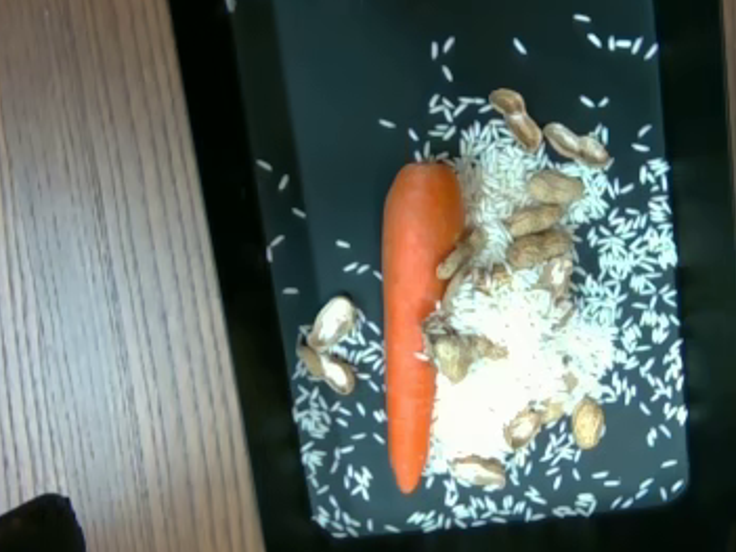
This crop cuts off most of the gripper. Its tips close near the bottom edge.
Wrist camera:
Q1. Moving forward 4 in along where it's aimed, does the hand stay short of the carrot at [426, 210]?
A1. Yes.

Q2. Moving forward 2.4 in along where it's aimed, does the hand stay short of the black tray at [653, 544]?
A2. Yes.

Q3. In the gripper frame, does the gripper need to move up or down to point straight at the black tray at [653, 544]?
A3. Down.

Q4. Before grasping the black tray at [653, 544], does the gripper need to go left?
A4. No.

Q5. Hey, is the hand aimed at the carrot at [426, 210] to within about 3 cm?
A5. Yes.

